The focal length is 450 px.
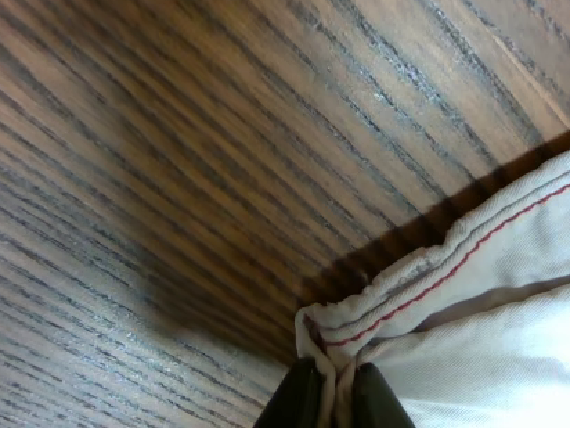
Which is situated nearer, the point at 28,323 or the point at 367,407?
the point at 367,407

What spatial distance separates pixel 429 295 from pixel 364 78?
4.5 centimetres

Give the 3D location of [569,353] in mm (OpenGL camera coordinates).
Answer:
(67, -33, -97)

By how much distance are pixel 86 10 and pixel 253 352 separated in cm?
7.0

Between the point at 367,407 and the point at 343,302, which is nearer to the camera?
the point at 367,407

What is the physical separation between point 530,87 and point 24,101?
9.1 cm

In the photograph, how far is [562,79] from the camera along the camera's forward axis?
84mm

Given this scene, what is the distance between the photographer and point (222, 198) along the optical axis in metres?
0.087

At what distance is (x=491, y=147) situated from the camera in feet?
0.287

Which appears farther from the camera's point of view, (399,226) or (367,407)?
(399,226)

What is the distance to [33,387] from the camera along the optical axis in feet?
0.316

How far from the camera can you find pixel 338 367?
0.089 metres

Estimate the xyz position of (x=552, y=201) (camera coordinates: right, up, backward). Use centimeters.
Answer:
(5.5, 0.3, -8.6)

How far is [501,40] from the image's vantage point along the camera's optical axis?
0.081 m

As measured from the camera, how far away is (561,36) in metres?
0.082

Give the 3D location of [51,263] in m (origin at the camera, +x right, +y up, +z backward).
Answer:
(-0.043, -0.009, -0.088)

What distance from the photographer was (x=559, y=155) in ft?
0.275

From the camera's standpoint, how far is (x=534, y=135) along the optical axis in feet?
0.286

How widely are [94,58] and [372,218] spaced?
5.7cm

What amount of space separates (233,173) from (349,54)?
0.099 feet

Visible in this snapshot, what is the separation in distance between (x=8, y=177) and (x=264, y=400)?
0.222 feet
